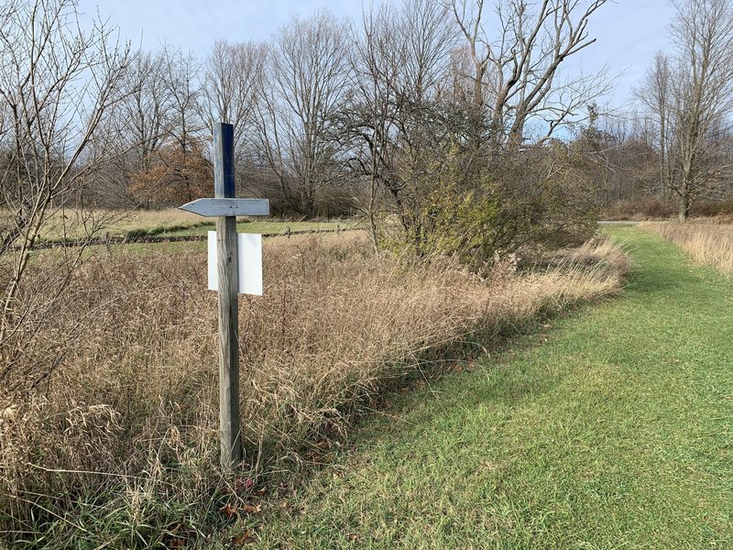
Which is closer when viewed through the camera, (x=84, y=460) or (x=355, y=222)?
(x=84, y=460)

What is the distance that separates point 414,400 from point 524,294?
351 cm

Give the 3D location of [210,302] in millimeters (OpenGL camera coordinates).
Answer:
(-1645, -285, -4488)

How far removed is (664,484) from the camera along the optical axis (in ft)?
8.70

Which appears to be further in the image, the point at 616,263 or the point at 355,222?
the point at 616,263

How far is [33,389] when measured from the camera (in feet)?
8.29

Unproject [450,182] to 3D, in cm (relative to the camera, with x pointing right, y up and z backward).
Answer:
(154, 169, -782)

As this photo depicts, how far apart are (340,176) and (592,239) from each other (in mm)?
9284

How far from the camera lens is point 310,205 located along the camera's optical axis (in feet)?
113

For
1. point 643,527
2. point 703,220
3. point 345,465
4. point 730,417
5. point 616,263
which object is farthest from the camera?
point 703,220

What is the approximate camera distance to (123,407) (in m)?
2.94

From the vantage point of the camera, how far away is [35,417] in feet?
7.69

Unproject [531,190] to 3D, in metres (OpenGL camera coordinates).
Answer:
(3.54, 1.82, -9.13)

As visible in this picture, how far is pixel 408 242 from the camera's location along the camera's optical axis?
25.6 ft

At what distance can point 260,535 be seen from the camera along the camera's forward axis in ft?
7.41

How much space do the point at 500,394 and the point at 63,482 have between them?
3.33 m

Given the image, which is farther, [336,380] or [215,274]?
[336,380]

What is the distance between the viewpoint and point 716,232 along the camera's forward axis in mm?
17781

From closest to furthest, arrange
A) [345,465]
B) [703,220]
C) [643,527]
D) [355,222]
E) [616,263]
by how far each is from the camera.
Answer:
1. [643,527]
2. [345,465]
3. [355,222]
4. [616,263]
5. [703,220]

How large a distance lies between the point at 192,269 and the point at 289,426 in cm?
349

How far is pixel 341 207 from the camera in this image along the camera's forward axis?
1473cm

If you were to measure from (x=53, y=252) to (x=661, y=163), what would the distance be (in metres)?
45.6

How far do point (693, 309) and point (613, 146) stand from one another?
11917 millimetres
